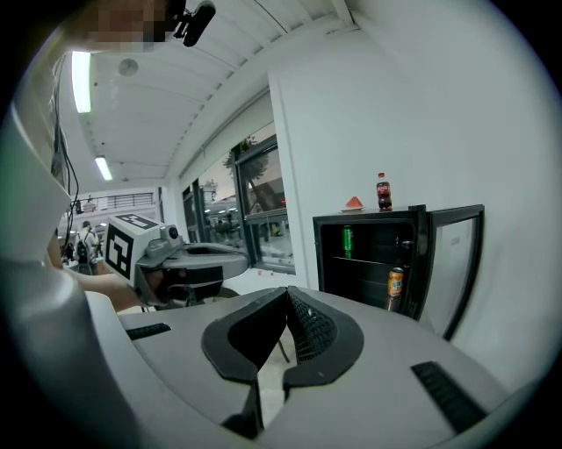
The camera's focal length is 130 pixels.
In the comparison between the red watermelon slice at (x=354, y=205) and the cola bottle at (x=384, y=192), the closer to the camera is the cola bottle.
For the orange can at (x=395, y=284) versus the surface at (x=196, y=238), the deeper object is the surface at (x=196, y=238).
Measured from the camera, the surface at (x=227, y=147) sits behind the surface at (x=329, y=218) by 117.0 cm.
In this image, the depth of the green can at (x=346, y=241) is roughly 57.3 cm.
